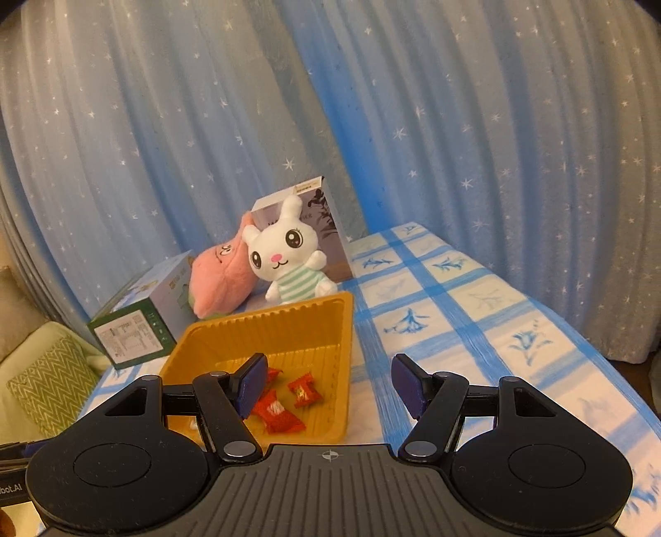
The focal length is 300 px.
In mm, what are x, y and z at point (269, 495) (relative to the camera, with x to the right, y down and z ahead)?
(-11, 37, 44)

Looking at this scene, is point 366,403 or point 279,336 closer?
point 366,403

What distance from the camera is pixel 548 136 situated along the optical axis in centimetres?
56.5

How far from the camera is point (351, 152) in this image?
0.693 metres

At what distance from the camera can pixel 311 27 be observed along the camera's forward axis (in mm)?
553

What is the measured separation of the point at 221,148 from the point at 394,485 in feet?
2.759

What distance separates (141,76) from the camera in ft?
1.980

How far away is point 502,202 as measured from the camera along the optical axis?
0.637 meters

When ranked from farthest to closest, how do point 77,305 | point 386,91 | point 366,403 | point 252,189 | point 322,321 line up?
point 77,305 → point 252,189 → point 386,91 → point 322,321 → point 366,403

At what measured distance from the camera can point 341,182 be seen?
698mm

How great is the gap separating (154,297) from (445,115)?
718 millimetres

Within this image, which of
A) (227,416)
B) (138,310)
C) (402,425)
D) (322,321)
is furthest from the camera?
(138,310)

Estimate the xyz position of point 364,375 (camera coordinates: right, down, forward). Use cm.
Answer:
(4.1, 10.7, 35.9)

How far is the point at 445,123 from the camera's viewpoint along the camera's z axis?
59.5 centimetres

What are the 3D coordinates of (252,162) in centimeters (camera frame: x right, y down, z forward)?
(-20.2, -32.0, 74.5)

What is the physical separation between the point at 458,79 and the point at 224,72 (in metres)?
0.535

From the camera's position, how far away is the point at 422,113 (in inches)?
22.60

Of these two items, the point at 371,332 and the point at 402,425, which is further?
the point at 371,332

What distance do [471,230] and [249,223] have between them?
0.529 metres

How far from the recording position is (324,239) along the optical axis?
53.9 cm

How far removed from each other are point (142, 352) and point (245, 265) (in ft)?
0.934

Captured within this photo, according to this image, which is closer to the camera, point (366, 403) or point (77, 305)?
point (366, 403)

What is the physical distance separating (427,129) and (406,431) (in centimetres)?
59.8
